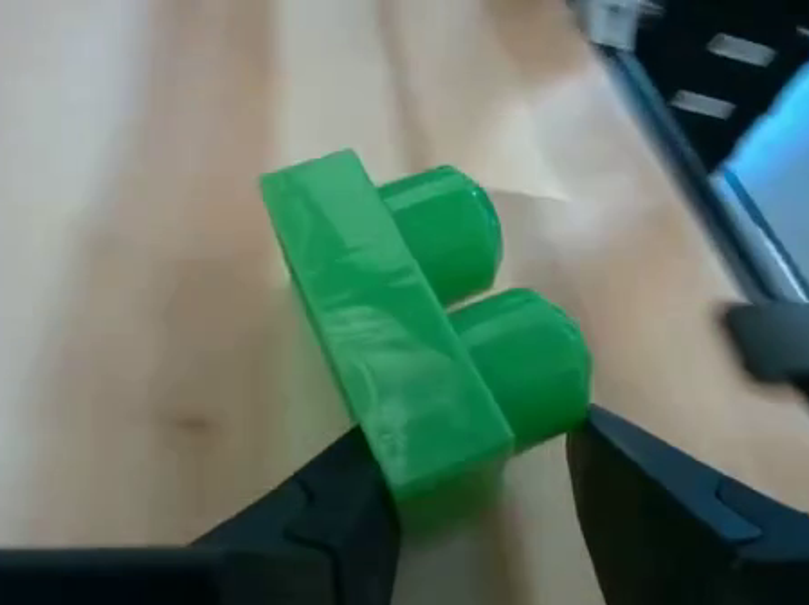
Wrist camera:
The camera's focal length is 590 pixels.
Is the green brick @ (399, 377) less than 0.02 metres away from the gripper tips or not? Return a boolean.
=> False
